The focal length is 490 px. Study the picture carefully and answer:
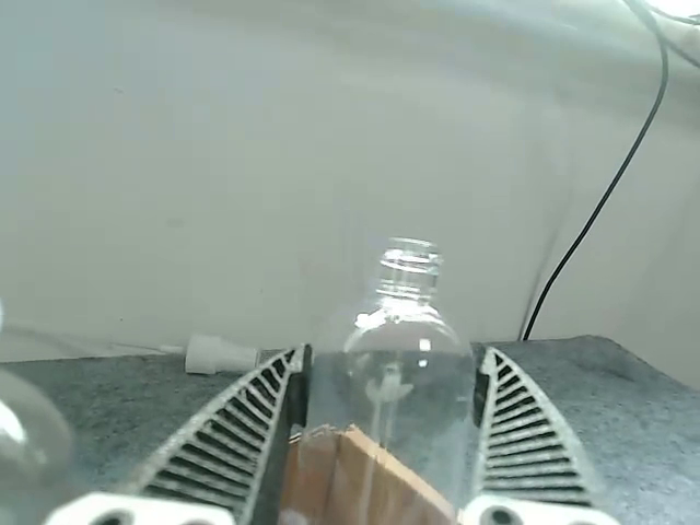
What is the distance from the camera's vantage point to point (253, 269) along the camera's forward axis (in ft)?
1.047

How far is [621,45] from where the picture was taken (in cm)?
36.1

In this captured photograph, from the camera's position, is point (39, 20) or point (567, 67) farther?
point (567, 67)

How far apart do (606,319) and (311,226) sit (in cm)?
29.7

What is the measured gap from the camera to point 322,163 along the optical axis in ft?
1.041

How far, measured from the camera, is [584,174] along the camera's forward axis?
401 mm

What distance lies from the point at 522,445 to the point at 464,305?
30.5cm

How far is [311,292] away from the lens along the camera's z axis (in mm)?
339

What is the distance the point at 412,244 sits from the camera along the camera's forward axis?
0.360 meters

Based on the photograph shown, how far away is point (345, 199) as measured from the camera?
330 millimetres

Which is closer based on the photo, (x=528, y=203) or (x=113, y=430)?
(x=113, y=430)

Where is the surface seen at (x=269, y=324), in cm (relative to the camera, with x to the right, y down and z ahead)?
(-6.3, 4.1, 33.3)

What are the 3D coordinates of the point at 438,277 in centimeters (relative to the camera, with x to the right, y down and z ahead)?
(5.8, 1.1, 37.5)

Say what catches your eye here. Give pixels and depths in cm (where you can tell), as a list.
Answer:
- white wall [220,164]: 29.4 cm
- black cable [613,181]

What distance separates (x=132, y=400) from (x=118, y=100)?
15.8cm

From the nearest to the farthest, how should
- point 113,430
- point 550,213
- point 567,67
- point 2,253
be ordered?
1. point 113,430
2. point 2,253
3. point 567,67
4. point 550,213

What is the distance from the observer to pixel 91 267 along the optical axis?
282 mm

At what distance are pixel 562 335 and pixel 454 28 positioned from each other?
10.68 inches
